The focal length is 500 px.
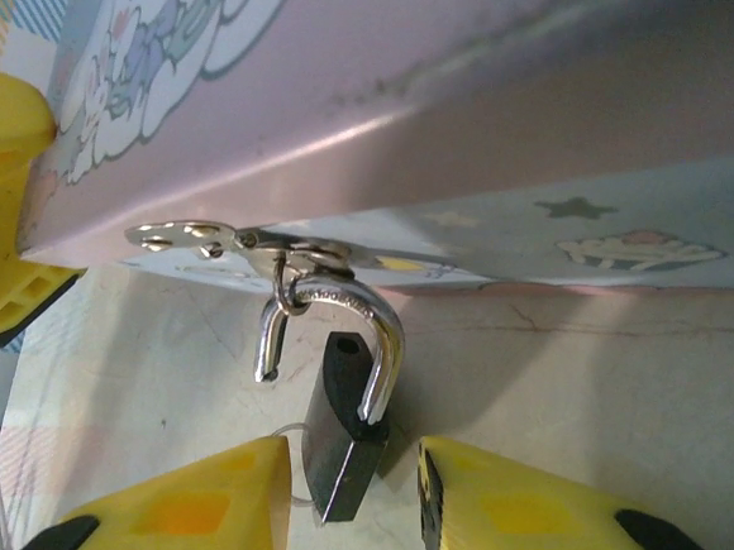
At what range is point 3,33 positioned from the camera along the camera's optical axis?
0.499 meters

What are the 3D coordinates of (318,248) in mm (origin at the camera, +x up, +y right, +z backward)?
(4, -8, -77)

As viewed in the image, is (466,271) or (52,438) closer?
(466,271)

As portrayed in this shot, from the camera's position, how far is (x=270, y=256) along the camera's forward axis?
0.258ft

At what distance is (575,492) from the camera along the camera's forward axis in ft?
0.227

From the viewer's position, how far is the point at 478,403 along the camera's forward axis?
0.103 m

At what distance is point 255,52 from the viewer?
0.161 feet

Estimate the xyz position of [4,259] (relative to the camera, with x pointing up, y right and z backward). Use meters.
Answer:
(0.005, -0.108, -0.143)

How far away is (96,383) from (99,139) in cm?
25.1

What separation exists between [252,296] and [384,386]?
0.308 feet

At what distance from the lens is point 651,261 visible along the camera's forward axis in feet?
0.224

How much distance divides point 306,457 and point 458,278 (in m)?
0.057

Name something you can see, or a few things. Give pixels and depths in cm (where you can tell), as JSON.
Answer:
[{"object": "silvery hasp", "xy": [200, 235], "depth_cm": 7.3}, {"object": "padlock", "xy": [343, 410], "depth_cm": 10.3}, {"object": "pale blue tin", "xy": [453, 81]}]

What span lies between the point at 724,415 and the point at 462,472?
0.127 feet

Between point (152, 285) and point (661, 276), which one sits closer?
point (661, 276)

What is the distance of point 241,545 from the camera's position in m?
0.057

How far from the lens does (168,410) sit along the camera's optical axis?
0.208 metres

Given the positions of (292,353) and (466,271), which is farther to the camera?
(292,353)
